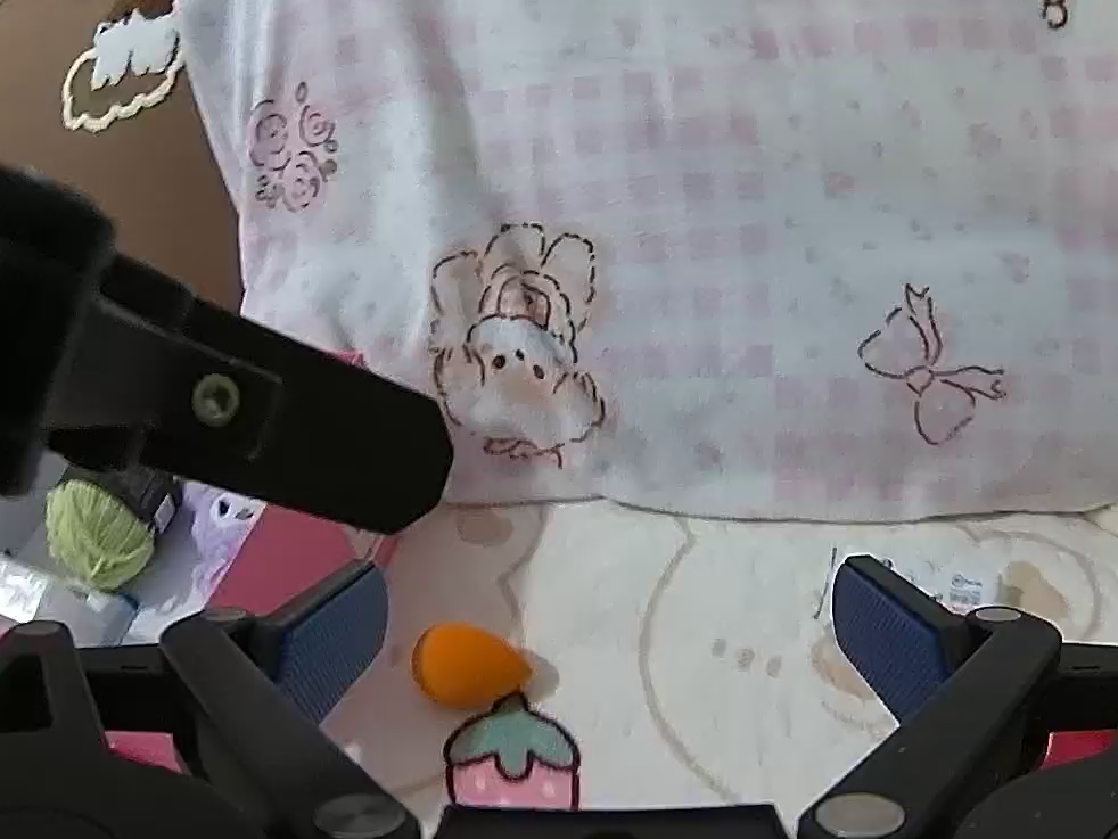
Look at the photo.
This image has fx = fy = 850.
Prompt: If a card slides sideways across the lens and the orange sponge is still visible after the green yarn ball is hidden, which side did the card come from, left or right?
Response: Left

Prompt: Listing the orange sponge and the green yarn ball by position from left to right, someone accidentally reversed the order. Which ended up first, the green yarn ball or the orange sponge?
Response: The orange sponge

